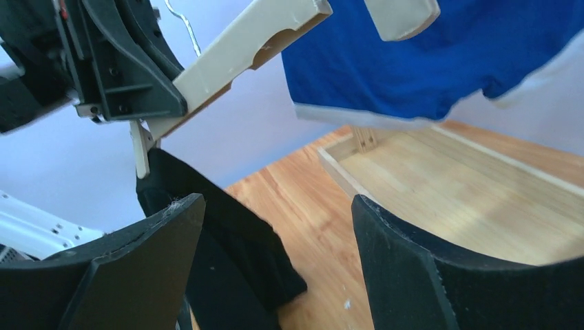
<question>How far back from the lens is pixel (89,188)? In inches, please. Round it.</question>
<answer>28</answer>
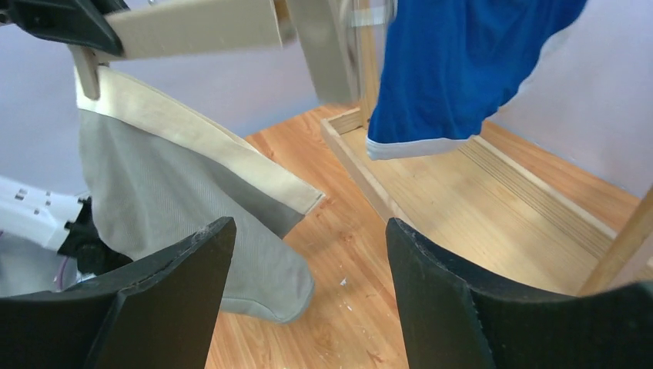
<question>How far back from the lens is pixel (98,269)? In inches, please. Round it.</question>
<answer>18</answer>
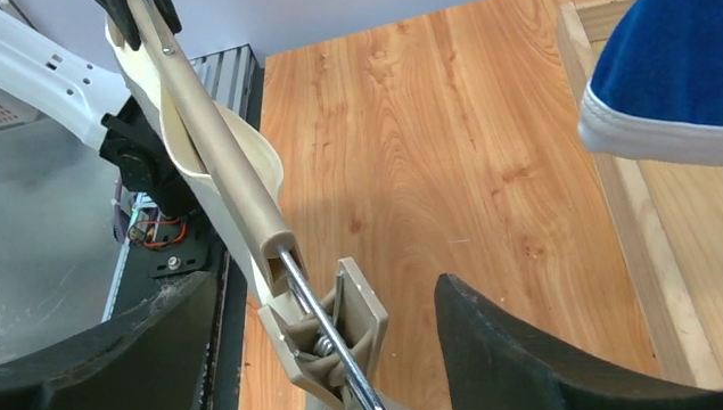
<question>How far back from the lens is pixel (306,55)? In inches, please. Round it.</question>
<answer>28</answer>
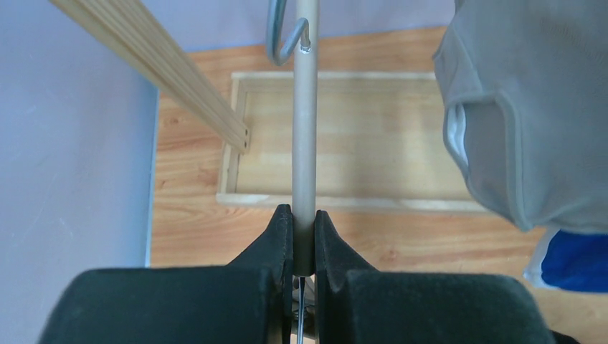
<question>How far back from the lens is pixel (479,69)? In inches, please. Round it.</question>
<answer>9</answer>
